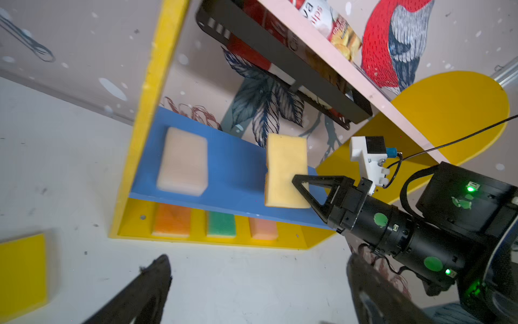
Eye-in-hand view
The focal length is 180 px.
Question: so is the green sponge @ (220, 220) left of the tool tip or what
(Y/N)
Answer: Y

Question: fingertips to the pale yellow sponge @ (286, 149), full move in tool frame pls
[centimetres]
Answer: Move 5.4 centimetres to the right, 4.0 centimetres down and 22.5 centimetres forward.

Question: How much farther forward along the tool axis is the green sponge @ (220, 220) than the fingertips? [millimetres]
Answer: The green sponge @ (220, 220) is 260 millimetres ahead.

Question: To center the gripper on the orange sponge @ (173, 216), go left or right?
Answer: Should be left.

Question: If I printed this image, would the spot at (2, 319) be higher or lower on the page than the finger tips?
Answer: In the image, the spot at (2, 319) appears lower than the finger tips.

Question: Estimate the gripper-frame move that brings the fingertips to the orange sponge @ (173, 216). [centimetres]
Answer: The TCP reaches the orange sponge @ (173, 216) after a tool-frame translation of 16.9 centimetres to the left, 17.9 centimetres down and 22.3 centimetres forward.

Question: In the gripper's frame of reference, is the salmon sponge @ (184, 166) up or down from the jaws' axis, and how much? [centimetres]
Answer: The up/down move of the end effector in its own frame that lines it up with the salmon sponge @ (184, 166) is 5.4 centimetres down.

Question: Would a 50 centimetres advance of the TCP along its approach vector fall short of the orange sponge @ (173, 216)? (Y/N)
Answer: N

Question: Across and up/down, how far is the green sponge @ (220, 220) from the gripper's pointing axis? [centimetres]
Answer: Aligning the claw with the green sponge @ (220, 220) in the tool frame takes 8.4 centimetres to the left and 22.7 centimetres down.

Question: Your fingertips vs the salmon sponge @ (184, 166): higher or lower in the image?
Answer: In the image, the fingertips appear lower than the salmon sponge @ (184, 166).

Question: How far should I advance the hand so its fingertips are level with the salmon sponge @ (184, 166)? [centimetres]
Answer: 19.4 centimetres in the pointing direction.

